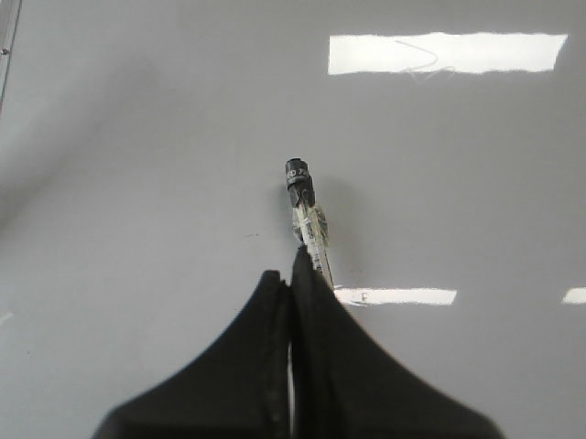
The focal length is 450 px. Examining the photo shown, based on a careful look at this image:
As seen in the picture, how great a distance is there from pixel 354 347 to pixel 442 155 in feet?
1.182

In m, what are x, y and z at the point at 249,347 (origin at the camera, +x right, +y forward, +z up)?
(-0.008, 0.076, -0.025)

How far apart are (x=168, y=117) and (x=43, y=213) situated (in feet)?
0.441

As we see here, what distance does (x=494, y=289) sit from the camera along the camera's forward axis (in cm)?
37.5

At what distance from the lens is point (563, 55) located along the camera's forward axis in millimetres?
446

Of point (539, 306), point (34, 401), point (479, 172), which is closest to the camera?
point (34, 401)

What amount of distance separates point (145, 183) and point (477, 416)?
37.3 centimetres

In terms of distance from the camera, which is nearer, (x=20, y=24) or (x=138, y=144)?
(x=138, y=144)

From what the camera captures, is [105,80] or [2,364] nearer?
[2,364]

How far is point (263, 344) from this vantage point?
0.257 feet

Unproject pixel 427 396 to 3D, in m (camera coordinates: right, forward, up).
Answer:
(0.019, 0.063, -0.027)

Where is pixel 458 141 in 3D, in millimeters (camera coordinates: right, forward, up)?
(151, 415, 53)

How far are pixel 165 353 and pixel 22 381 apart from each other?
0.110m

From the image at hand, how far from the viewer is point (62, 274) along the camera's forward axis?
372 millimetres

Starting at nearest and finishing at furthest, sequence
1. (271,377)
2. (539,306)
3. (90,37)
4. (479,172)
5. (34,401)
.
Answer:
1. (271,377)
2. (34,401)
3. (539,306)
4. (479,172)
5. (90,37)

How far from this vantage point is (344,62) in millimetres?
436

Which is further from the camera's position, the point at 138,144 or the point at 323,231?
the point at 138,144

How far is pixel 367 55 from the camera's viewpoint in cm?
43.9

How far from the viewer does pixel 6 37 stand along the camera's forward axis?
0.427 m

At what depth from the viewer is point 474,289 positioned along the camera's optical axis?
37.5cm

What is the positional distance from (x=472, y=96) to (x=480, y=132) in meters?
0.037

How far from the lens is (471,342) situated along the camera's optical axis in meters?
0.362

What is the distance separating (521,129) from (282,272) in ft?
0.846
